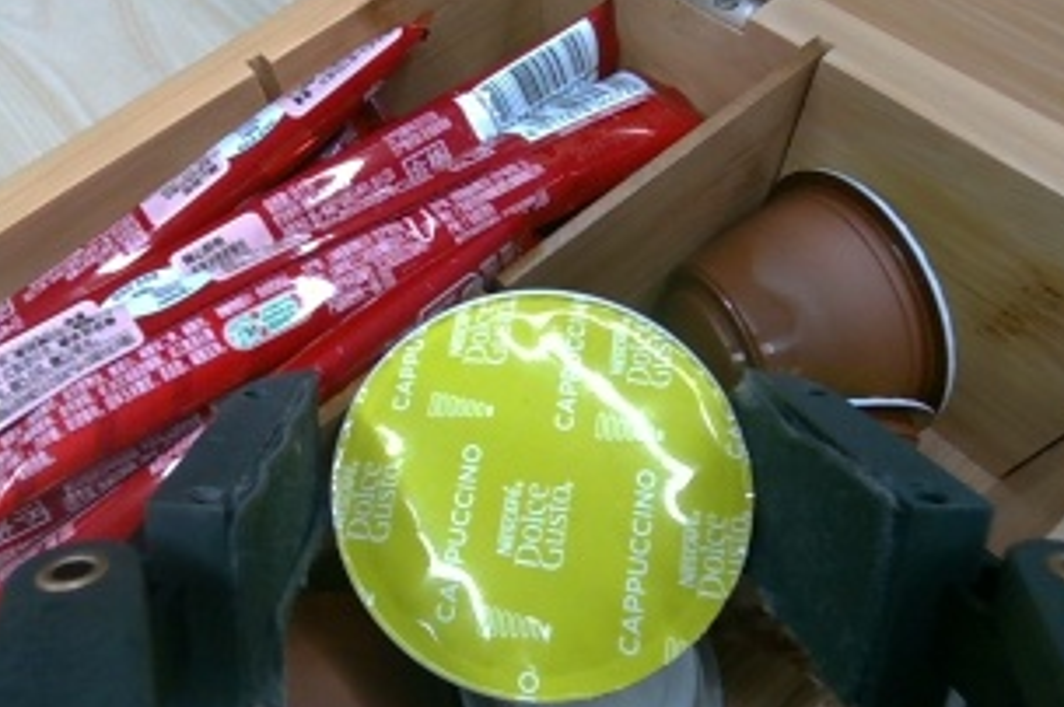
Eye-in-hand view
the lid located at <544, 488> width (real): 46 millimeters
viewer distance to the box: 115 millimeters
